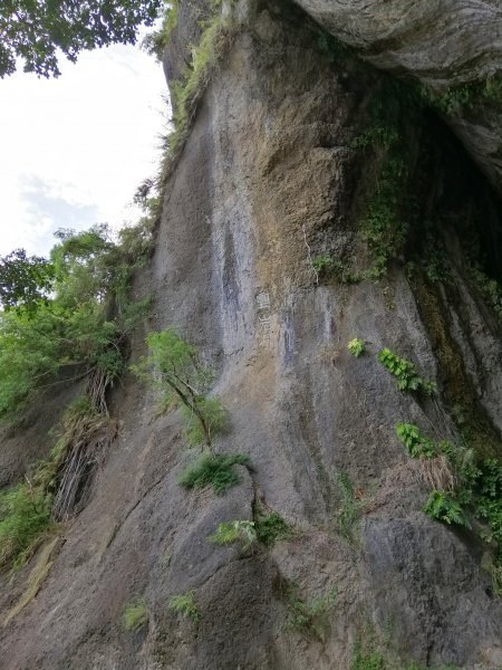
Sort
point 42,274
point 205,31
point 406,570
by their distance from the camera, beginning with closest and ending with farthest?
point 406,570 → point 42,274 → point 205,31

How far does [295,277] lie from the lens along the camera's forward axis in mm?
9234

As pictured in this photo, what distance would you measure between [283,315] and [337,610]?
4.35m

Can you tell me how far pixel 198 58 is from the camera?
11367 millimetres

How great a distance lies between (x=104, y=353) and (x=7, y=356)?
1.85 metres

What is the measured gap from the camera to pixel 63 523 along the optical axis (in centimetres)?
1011

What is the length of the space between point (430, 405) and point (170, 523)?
3800 mm

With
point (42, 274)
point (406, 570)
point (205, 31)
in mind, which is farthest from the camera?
point (205, 31)

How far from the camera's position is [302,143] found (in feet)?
31.9

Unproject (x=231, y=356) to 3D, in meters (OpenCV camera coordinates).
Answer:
(-0.32, 0.36, 9.71)

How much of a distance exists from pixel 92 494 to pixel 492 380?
6.94 meters

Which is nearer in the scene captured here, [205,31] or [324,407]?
[324,407]

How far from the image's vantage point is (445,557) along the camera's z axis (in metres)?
6.24

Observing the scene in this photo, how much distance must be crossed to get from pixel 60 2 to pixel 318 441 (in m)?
6.79

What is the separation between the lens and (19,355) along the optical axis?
37.6ft

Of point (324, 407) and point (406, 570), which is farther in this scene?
point (324, 407)

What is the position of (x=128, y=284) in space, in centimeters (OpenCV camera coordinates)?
(-265, -110, 1265)

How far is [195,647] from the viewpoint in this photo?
6.21 meters

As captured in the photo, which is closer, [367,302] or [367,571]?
[367,571]

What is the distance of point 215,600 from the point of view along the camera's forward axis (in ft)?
21.0

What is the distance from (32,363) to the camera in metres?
11.5

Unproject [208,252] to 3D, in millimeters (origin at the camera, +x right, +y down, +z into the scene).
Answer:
(-814, -1554, 11070)

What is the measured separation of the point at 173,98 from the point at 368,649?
1161 cm
